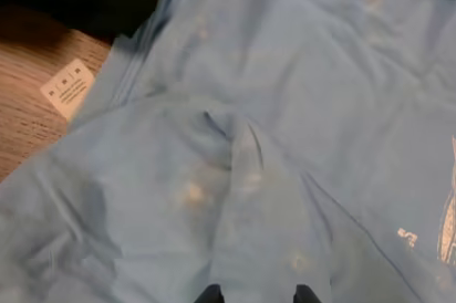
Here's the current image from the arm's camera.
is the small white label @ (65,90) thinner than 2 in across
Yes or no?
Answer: yes
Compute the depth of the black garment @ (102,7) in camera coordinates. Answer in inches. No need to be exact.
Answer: around 7 in
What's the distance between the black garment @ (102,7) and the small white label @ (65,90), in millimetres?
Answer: around 46 mm
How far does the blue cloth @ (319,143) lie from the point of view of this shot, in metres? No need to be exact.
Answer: around 0.21 m
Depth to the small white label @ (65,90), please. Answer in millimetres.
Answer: around 186 mm
